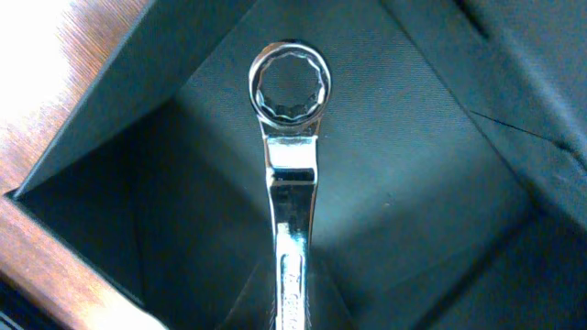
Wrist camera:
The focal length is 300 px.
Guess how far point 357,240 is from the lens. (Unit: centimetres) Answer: 20.0
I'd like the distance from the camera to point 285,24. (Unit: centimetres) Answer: 16.0
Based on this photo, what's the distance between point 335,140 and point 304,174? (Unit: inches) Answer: 4.3
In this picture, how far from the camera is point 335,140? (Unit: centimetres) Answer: 17.9
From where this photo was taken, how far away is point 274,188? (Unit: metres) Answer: 0.073
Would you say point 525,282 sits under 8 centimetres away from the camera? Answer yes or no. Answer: no
